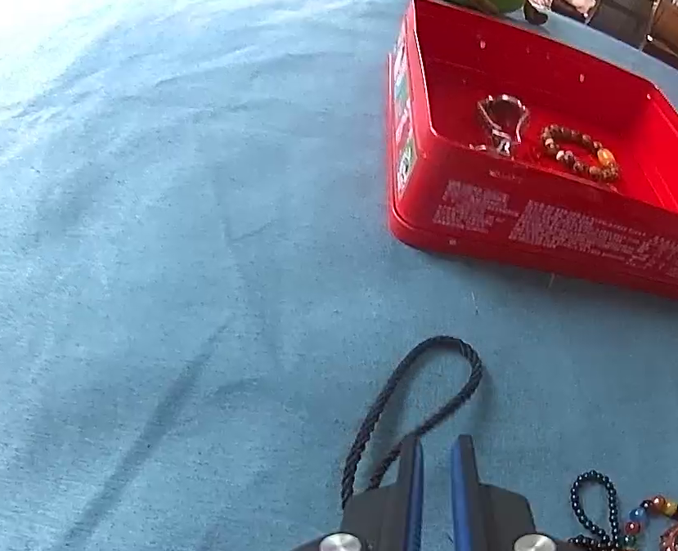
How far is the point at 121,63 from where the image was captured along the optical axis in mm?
350

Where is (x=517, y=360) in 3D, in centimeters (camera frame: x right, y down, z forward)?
(8.8, 4.2, 23.7)

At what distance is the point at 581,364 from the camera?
0.792ft

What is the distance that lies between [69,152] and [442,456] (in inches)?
10.74

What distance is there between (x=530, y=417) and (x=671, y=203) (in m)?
0.273

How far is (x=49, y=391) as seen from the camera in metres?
0.184

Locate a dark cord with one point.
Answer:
[417,400]

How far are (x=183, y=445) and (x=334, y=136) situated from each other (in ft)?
0.714

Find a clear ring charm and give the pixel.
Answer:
[500, 122]

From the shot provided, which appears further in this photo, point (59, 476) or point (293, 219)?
point (293, 219)

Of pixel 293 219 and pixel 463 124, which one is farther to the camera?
pixel 463 124

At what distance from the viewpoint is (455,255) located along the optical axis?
0.902 feet

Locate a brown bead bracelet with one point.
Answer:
(581,154)

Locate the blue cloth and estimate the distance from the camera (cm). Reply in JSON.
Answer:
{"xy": [106, 203], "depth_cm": 25.4}

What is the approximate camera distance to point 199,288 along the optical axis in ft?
0.754

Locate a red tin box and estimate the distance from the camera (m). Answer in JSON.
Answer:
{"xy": [597, 253], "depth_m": 0.266}

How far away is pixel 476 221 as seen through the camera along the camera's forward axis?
256 millimetres

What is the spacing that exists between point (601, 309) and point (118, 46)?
1.382 feet

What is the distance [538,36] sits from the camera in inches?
14.98

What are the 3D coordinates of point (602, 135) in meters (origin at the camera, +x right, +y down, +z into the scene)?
(0.245, -0.142, 0.425)

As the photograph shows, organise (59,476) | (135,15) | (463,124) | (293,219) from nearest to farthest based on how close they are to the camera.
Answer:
(59,476), (293,219), (463,124), (135,15)

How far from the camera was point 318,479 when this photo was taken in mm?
184
